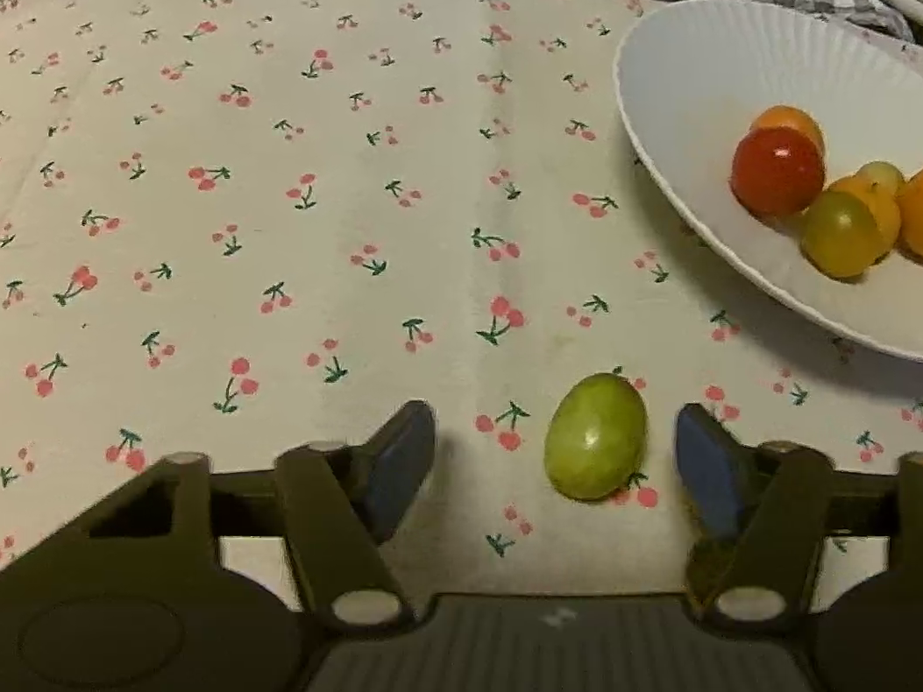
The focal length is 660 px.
The green fruit at (598, 426) — how wide is it in reality, in mm? 27 mm
Guess how far the white plate at (699, 67) is from the lens. In mm, please. 283 mm
So how far is the white plate at (699, 67) from the green fruit at (598, 426), in mm? 181 mm
